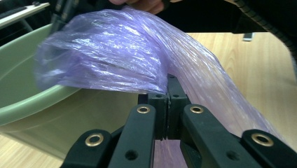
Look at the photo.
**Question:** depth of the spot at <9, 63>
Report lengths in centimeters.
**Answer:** Looks like 22.8 centimeters.

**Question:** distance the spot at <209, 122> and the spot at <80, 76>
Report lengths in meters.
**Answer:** I'd say 0.081 meters.

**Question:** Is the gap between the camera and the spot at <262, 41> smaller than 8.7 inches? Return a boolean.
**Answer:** false

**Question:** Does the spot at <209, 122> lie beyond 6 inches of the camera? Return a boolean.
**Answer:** false

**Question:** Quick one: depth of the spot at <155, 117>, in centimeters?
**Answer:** About 6.9 centimeters from the camera.

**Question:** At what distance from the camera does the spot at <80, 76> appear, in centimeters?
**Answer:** Looks like 9.8 centimeters.

